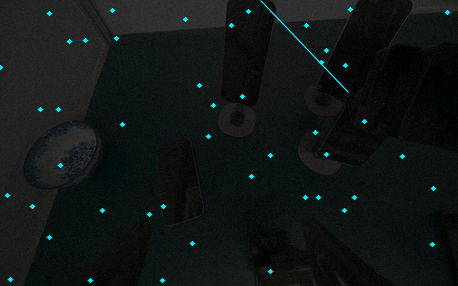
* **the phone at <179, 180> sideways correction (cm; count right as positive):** -8.6
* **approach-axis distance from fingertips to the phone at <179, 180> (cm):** 16.9
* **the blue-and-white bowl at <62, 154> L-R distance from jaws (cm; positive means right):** -32.2
